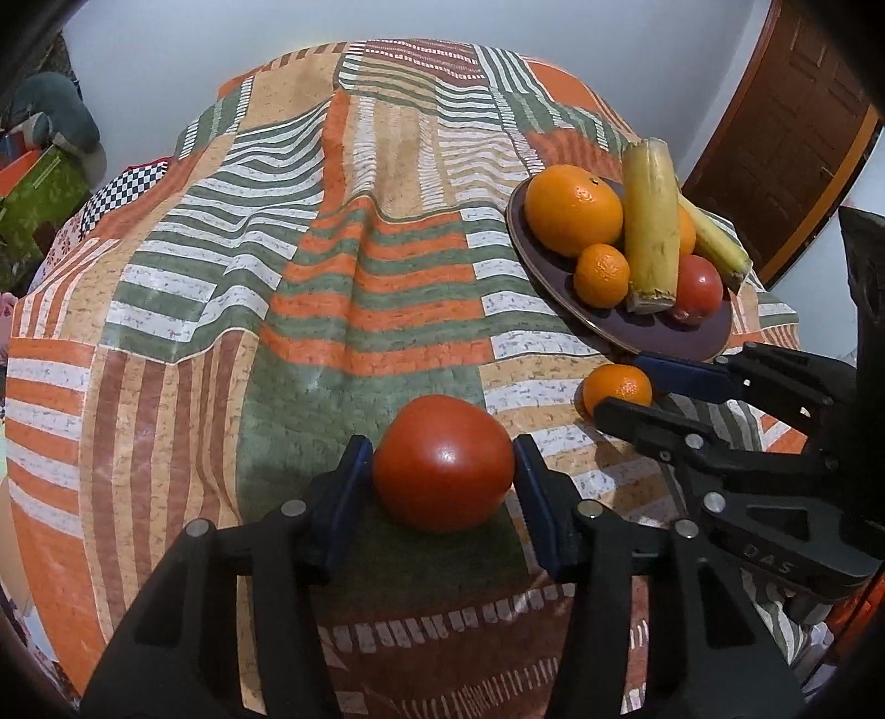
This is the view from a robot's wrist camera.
1. I'm curious how wide the red tomato seen at column 442, row 460 is. Answer in metres. Just the number.
0.044
2. Say the depth of the red tomato seen at column 442, row 460. Answer in metres. Just the number.
0.095
